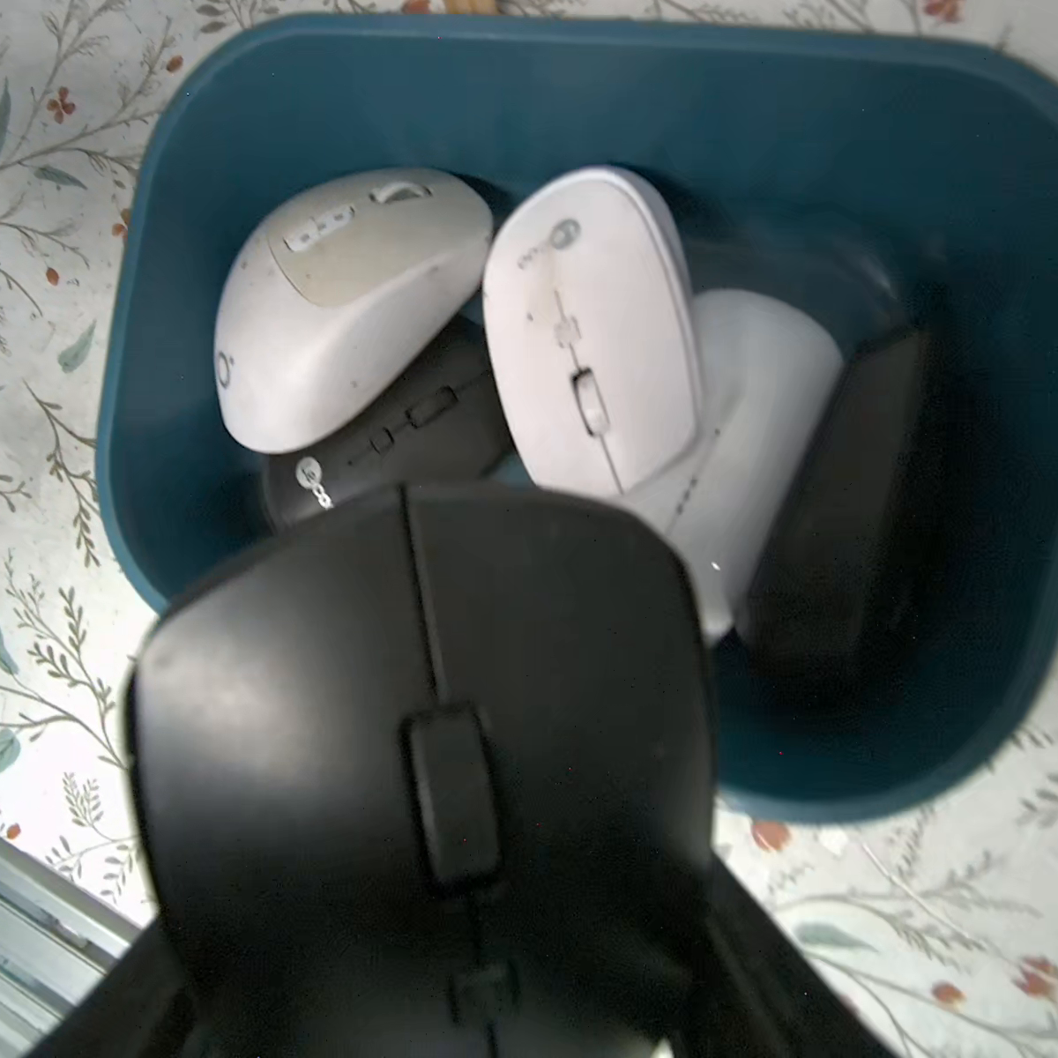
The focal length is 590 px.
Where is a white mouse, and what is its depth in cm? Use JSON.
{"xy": [356, 270], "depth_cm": 17.2}
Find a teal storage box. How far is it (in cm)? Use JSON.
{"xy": [868, 174], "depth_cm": 15.8}
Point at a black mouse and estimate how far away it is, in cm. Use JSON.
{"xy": [433, 428], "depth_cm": 19.5}
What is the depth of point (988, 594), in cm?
14.3
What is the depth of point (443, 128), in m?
0.180
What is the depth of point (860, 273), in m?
0.183
